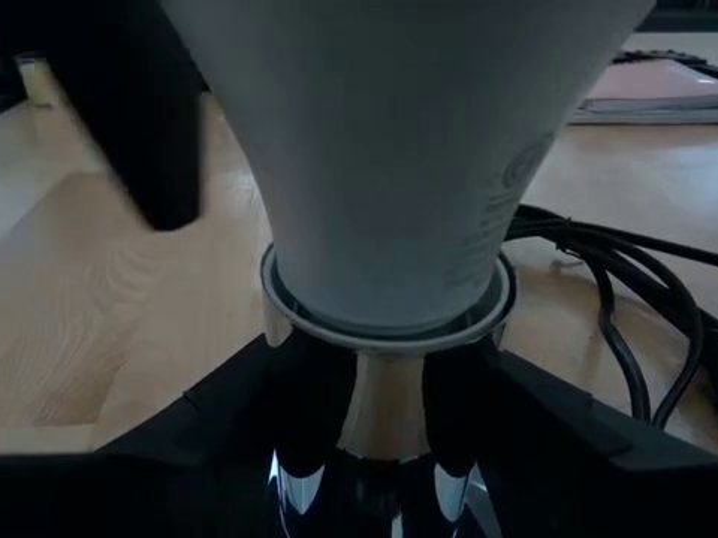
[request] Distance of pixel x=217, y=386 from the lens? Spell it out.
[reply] Seven centimetres
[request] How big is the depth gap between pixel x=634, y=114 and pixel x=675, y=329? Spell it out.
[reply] Twenty-three centimetres
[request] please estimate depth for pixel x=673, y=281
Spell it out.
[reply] Nineteen centimetres
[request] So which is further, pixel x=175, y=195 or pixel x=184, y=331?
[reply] Pixel x=184, y=331
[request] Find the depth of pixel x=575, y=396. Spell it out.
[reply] Seven centimetres
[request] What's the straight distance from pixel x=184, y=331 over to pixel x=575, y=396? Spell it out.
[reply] Fifteen centimetres
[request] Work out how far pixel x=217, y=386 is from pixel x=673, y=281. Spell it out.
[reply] Nineteen centimetres
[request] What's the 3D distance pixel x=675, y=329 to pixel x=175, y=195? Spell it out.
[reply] Twenty centimetres
